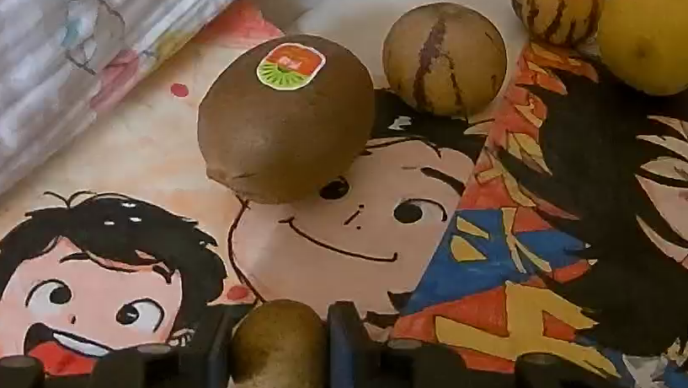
How much jaw opening does the brown kiwi seen at (284, 119) require, in mm? Roughly is fine. Leave out the unit.
=> 51
Give the 3D distance separating the small brown fruit seen at (443, 54) and the yellow lemon seen at (653, 35). [mm] Roughly is fine. Leave out the unit.
=> 99
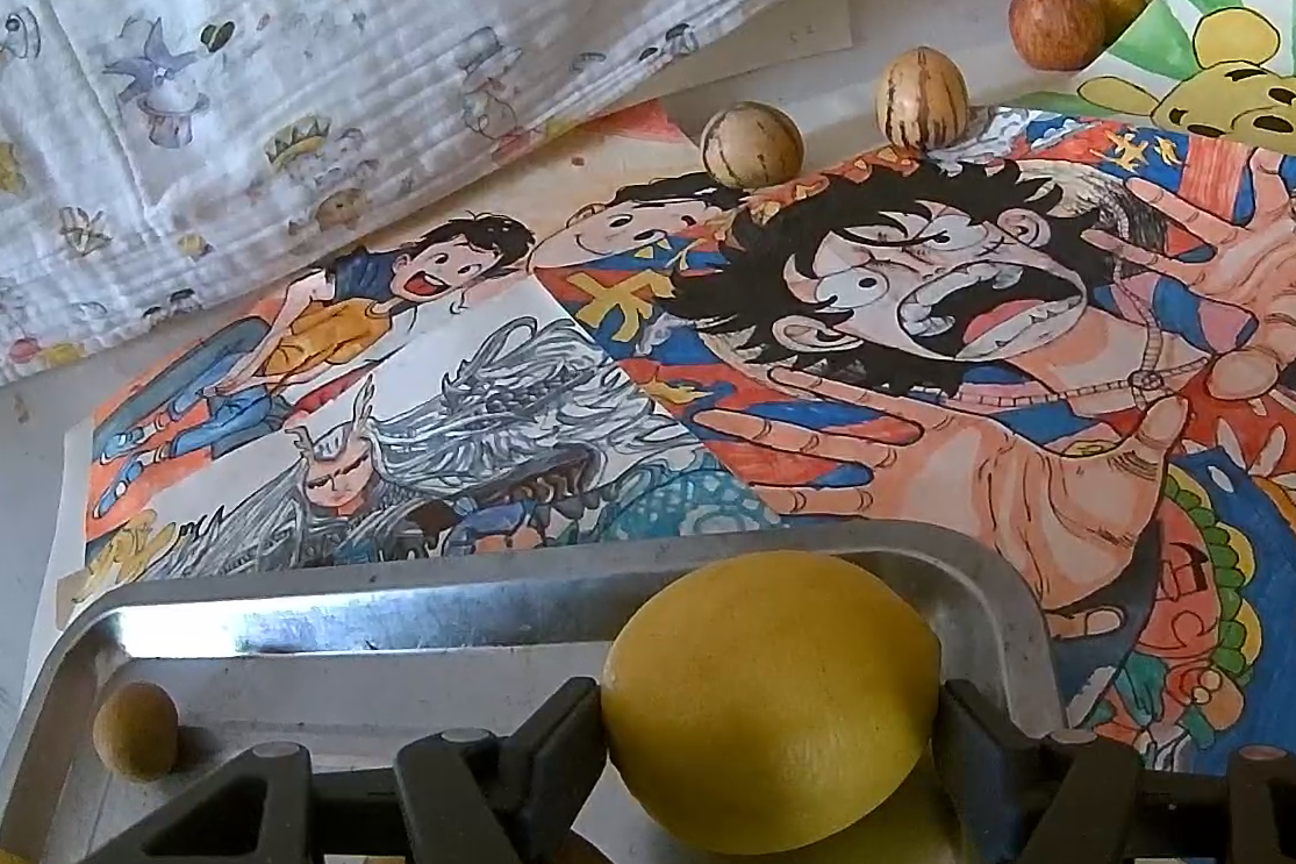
How much jaw opening does the small yellow fruit seen at (770, 694) require, in mm? Roughly is fine. Leave out the unit.
=> 50
